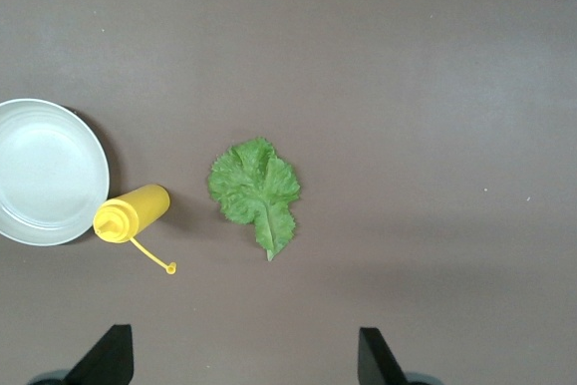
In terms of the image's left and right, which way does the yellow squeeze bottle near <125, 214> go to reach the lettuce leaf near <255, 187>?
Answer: right
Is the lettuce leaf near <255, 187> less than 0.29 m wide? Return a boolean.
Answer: true
